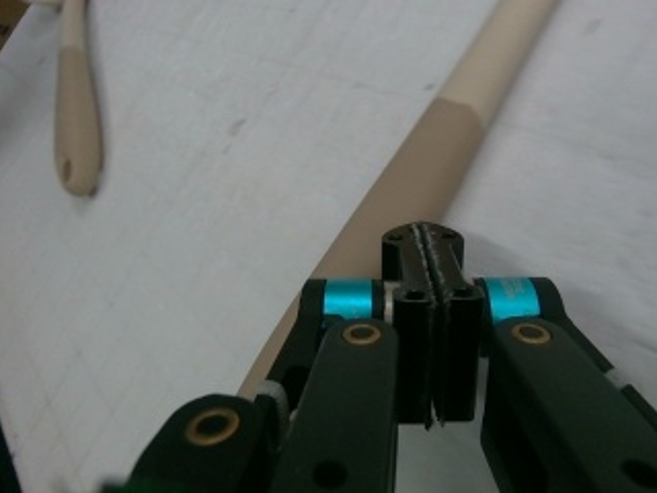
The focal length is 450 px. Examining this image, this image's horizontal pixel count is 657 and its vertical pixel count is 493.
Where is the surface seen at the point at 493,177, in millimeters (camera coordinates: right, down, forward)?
(42, -17, 109)

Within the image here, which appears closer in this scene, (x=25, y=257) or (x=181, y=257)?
(x=181, y=257)

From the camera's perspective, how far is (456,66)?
12.6 centimetres

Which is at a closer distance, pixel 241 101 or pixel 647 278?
pixel 647 278

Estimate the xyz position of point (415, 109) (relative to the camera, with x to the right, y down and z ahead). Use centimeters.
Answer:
(2.6, -4.1, 13.1)

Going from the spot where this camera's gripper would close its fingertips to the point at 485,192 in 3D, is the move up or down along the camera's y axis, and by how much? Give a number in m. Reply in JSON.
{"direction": "up", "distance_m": 0.020}

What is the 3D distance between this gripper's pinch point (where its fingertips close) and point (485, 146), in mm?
39

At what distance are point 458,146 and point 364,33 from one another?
0.068 meters

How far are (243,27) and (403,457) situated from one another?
0.191 metres

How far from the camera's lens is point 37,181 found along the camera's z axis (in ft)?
0.944

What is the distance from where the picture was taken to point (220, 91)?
199 mm

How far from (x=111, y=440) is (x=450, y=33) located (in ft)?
0.583

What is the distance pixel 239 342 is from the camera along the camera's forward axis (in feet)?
0.468

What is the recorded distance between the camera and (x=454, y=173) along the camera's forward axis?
0.372 ft

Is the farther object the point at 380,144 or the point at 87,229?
the point at 87,229

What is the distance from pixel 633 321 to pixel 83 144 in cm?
24.5

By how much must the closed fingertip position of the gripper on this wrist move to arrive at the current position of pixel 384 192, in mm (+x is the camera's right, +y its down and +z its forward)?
(-5, -20, 3)

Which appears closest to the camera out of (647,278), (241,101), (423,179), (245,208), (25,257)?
(647,278)

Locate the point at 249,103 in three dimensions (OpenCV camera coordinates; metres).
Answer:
(-0.031, -0.057, 0.183)

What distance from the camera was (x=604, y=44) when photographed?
0.103 m

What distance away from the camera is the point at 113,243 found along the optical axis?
8.20 inches

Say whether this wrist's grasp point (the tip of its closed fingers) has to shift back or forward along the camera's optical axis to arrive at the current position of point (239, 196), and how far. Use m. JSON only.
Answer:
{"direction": "forward", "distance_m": 0.056}

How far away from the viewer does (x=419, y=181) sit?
0.109 m

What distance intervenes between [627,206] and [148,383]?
156 millimetres

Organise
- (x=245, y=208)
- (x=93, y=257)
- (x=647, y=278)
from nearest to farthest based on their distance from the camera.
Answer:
(x=647, y=278), (x=245, y=208), (x=93, y=257)

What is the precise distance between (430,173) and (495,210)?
0.019 m

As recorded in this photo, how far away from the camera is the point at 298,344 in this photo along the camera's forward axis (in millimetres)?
72
